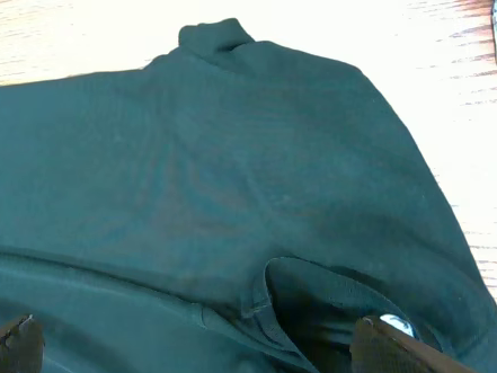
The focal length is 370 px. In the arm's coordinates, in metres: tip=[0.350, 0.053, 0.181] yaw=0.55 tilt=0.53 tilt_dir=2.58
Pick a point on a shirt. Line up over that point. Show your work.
Shirt: pixel (133, 169)
Where the gripper would land: (259, 258)
Offset right in the picture ≈ -0.108 m
Offset up in the picture ≈ 0.071 m
Picture right, in the arm's axes = (cos(yaw), sin(yaw)) = (cos(0.55), sin(0.55)) = (0.853, 0.523)
Picture up, in the arm's axes = (-sin(yaw), cos(yaw)) = (-0.523, 0.853)
Move = offset right × picture right + offset up × picture up = -0.108 × (0.853, 0.523) + 0.071 × (-0.523, 0.853) = (-0.129, 0.004) m
Goal = tip + move = (0.350, 0.053) + (-0.129, 0.004) = (0.221, 0.057) m
Distance to move = √((-0.129)² + 0.004²) = 0.129 m
Already lined up (within 0.02 m)? 0.129 ≥ 0.02, so no
